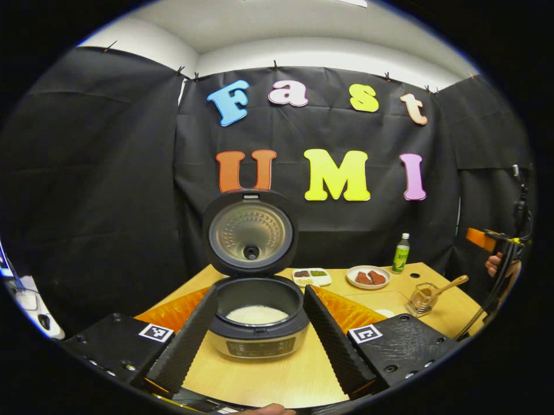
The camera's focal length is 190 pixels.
- depth of the point at column 281, row 289
- 38.1 cm
- Hey, which is nearer the camera, the point at column 281, row 133 or the point at column 229, row 219?
- The point at column 229, row 219
- In terms of distance to the camera, which is greater: the point at column 178, row 173 or the point at column 345, row 329?
- The point at column 178, row 173
- Depth-wise, the point at column 355, row 280 or the point at column 276, row 96: which comes first?
- The point at column 355, row 280
- Please give distance of the point at column 229, row 219 from the point at column 355, row 280.
- 57.4 cm
